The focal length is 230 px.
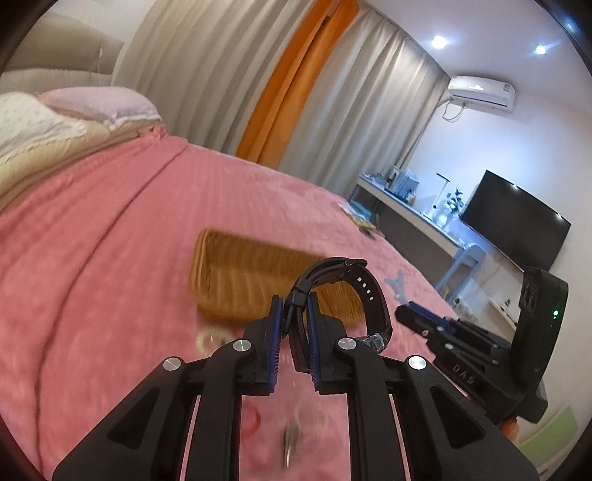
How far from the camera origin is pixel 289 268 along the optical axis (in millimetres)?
460

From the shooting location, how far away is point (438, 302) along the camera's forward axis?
73.4 cm

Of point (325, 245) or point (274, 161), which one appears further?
point (274, 161)

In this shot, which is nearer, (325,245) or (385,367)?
(385,367)

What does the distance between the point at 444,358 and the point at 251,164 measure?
137.8 cm

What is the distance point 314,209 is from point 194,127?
4.649 ft

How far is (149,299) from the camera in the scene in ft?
0.878

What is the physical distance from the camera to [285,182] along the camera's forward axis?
1.254m

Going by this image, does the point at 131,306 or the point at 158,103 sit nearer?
the point at 131,306

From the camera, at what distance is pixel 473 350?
0.391 feet

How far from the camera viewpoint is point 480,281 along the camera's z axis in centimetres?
139.9

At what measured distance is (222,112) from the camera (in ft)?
5.327

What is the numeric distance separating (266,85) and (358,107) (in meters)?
0.934

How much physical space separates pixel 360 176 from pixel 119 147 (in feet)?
7.109

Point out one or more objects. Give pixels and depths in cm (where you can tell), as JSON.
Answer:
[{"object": "silver clip", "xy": [288, 442]}, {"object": "pink bed cover", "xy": [111, 278], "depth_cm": 25.4}, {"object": "red cord bracelet", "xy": [252, 420]}, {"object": "black watch", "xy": [365, 296]}]

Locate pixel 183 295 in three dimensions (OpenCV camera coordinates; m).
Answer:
(-0.169, 0.076, 0.309)

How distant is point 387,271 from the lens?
0.761 metres

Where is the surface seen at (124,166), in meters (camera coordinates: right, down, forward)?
(-0.532, -0.243, 0.529)
